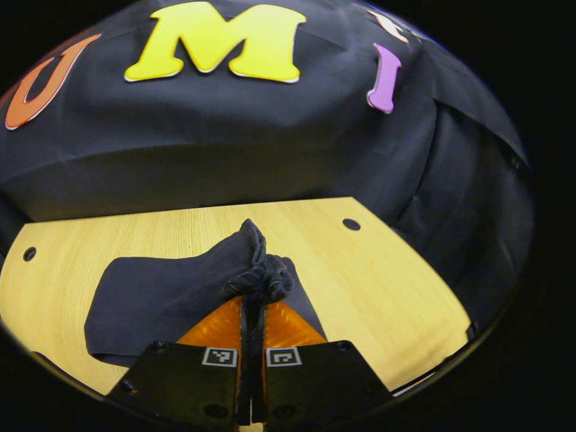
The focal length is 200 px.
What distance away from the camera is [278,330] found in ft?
0.287

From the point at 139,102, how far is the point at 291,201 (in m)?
0.524

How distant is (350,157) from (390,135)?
23.3 cm

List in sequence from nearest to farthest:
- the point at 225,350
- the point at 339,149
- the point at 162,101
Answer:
1. the point at 225,350
2. the point at 162,101
3. the point at 339,149

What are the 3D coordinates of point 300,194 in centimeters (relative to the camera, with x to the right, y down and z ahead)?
(4.2, -7.6, 60.3)

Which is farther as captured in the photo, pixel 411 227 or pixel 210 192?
pixel 411 227

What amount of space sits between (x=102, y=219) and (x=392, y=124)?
1026 millimetres

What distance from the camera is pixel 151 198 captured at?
15.67 inches

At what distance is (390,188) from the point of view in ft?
2.538

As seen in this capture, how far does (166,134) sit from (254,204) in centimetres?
32.7

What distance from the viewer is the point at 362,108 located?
484 mm

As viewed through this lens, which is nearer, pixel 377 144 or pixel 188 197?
pixel 188 197

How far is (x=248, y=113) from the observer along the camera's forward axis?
1.218ft

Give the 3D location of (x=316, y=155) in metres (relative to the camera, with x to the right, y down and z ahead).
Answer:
(0.087, -0.198, 0.531)

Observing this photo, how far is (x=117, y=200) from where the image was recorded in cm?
34.7

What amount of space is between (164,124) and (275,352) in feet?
1.487

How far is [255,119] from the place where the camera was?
0.387m

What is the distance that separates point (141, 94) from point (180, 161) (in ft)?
0.692

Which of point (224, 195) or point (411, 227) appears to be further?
point (411, 227)

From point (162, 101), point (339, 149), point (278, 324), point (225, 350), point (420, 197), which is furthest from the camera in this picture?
point (420, 197)

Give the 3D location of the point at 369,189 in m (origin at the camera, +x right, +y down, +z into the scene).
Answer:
(0.336, -0.119, 0.726)

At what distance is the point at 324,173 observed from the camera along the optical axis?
58.8cm

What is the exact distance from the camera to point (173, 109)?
289mm
